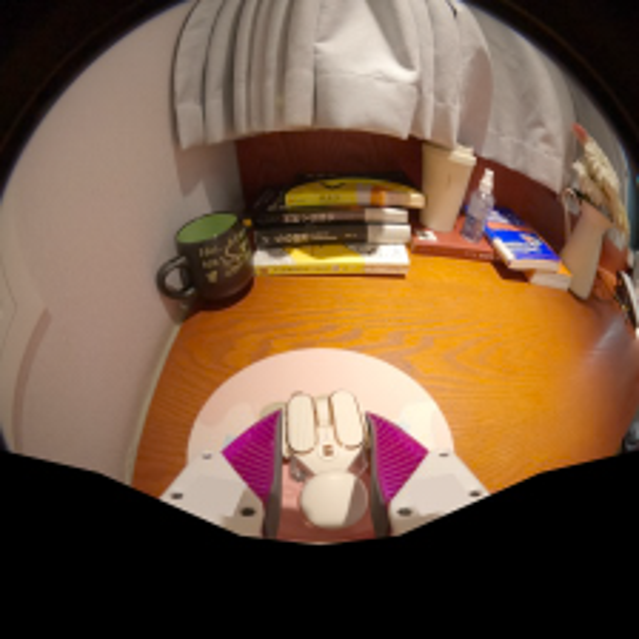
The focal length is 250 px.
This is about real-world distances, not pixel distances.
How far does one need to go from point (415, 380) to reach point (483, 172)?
0.478m

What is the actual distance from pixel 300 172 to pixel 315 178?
5.5 centimetres

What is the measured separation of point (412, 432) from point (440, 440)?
1.11 inches

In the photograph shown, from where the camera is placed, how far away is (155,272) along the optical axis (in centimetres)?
23.2

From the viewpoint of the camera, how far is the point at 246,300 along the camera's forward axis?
30.8 cm

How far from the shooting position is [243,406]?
0.209m

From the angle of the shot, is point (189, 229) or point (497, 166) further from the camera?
point (497, 166)

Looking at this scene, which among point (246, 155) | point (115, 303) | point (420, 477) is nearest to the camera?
point (420, 477)

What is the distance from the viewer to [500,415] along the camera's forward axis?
0.184m

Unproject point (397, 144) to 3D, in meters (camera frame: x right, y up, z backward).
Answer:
(0.146, 0.327, -0.364)

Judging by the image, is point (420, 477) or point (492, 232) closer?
point (420, 477)

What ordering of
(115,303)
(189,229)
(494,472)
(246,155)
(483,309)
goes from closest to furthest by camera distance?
(494,472) < (115,303) < (189,229) < (483,309) < (246,155)

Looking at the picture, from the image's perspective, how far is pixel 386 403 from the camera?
206 mm

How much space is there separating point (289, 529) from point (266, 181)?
530 millimetres

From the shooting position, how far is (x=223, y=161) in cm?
34.9

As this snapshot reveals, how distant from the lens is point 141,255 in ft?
0.668

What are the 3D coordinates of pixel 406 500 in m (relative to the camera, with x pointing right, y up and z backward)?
(0.030, -0.063, -0.065)

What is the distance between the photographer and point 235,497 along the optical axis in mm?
68

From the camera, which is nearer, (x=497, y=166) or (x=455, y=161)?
(x=455, y=161)

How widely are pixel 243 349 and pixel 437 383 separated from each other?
7.95 inches

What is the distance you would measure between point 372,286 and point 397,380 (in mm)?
139

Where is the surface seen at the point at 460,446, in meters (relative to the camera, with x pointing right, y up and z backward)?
(0.124, -0.113, -0.172)

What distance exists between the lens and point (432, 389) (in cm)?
21.5
